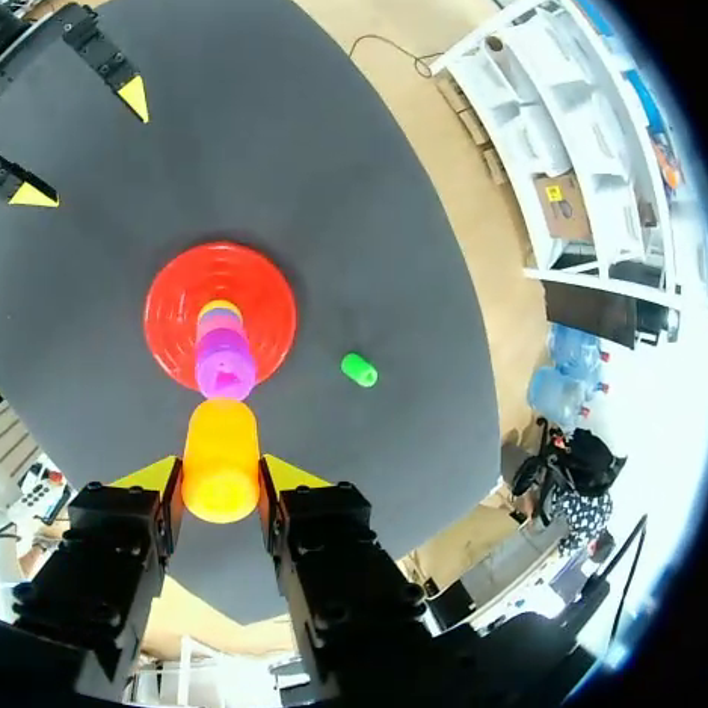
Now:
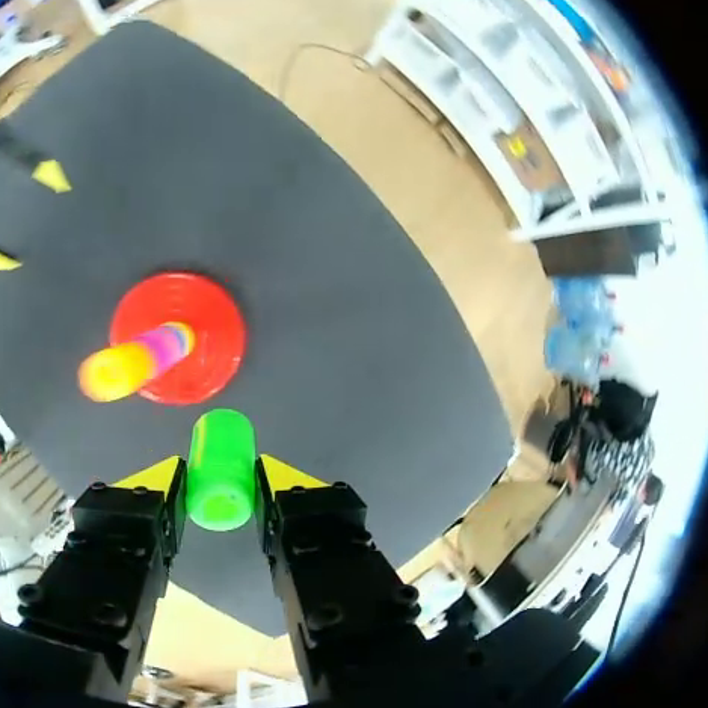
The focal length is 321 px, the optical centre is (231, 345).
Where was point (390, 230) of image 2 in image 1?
[451, 253]
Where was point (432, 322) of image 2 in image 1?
[465, 351]
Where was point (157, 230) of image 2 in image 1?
[218, 191]
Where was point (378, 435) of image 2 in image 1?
[391, 450]
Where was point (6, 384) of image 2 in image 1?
[2, 335]
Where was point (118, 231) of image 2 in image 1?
[170, 183]
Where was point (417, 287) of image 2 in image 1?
[461, 315]
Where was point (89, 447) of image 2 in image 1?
[91, 420]
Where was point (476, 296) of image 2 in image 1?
hidden
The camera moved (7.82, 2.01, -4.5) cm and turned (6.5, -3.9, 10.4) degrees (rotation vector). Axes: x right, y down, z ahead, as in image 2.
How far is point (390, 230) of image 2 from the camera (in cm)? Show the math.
Match in image 1: (451, 253)
Lens distortion: too large to triangulate
Estimated depth ≈ 39.2 cm
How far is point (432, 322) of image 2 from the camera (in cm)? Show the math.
Match in image 1: (465, 351)
Lens distortion: too large to triangulate
Estimated depth ≈ 40.9 cm
